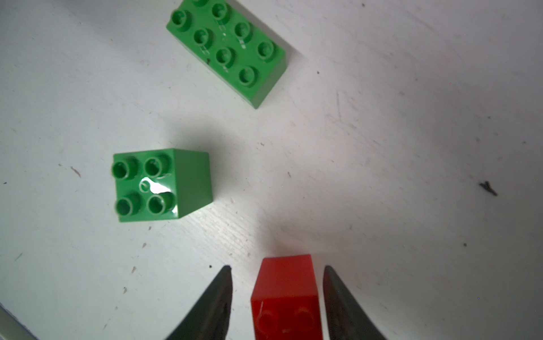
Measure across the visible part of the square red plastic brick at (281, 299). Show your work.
Real span ≈ 3.0 cm
Edge pixels: (251, 303), (318, 296)
Apparent span = sqrt((318 - 251)^2 + (303 - 296)^2) = 67 px
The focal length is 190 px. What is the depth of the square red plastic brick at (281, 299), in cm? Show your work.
Depth = focal length * real span / apparent span = 190 * 3.0 / 67 = 8.5 cm
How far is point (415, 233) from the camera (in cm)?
11.9
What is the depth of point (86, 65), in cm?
13.2
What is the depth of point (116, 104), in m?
0.131
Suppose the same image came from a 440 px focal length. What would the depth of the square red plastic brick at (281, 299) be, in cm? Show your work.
Depth = focal length * real span / apparent span = 440 * 3.0 / 67 = 19.7 cm
